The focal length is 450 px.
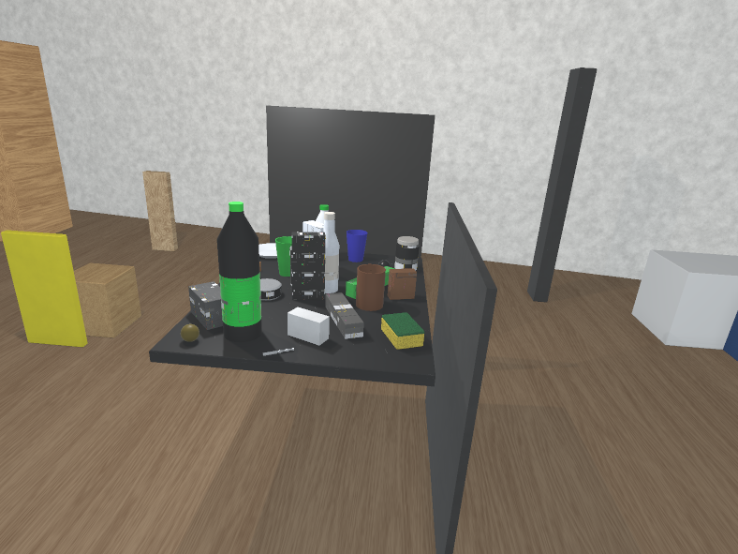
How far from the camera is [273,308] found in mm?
1207

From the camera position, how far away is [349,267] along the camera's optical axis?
1535 millimetres

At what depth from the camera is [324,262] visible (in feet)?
4.07

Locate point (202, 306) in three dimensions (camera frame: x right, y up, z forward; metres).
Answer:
(-0.392, -0.068, 1.070)

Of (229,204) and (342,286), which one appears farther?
(342,286)

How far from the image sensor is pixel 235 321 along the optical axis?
1.01 meters

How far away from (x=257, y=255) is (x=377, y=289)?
0.35m

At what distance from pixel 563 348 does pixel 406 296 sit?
1.47 meters

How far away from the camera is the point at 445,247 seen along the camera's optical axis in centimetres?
160.5

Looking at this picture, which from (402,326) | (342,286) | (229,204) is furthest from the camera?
(342,286)

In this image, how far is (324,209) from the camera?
1.51 meters

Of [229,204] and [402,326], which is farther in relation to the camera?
[402,326]

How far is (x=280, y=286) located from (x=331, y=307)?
0.18 meters

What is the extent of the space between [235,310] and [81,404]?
120.8cm

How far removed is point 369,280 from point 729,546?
52.07 inches

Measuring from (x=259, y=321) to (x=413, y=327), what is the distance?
14.09 inches

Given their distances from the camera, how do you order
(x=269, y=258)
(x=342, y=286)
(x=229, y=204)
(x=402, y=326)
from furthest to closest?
(x=269, y=258) > (x=342, y=286) > (x=402, y=326) > (x=229, y=204)

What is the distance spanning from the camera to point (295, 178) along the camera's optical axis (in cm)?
181.5

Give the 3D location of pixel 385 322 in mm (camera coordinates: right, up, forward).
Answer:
(40, -111, 1097)

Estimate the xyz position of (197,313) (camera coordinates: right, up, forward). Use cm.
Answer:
(-42.4, -9.0, 112.0)

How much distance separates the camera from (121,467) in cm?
149.1

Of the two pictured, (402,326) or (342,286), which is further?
(342,286)

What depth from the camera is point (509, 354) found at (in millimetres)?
2311
